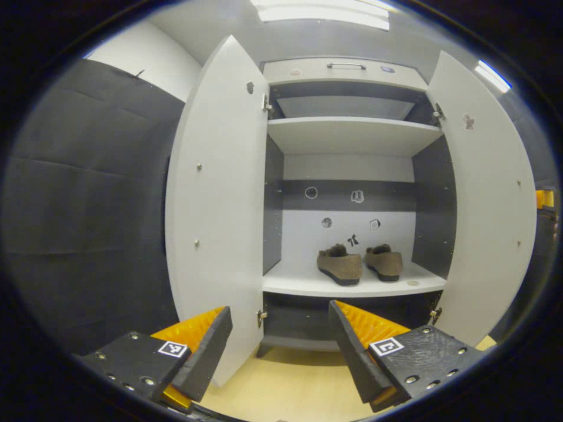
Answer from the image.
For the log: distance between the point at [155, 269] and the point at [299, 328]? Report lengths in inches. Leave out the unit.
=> 32.2
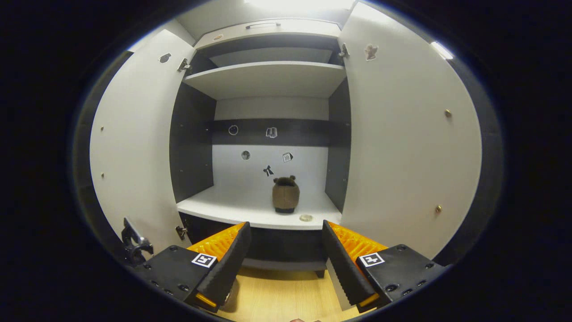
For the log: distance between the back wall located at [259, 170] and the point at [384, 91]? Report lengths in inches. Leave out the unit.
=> 21.0
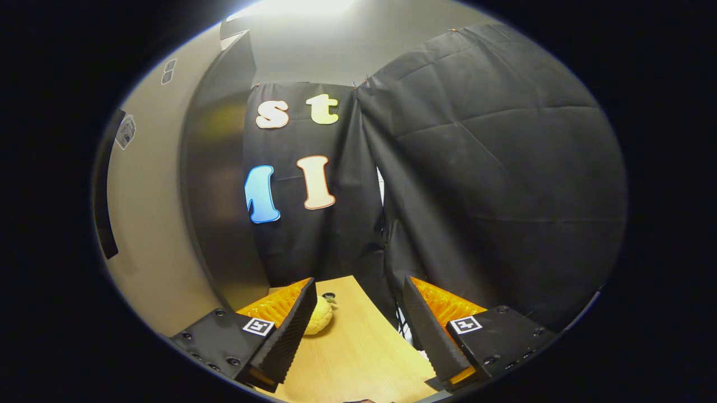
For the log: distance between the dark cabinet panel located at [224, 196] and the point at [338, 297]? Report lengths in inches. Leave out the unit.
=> 23.6
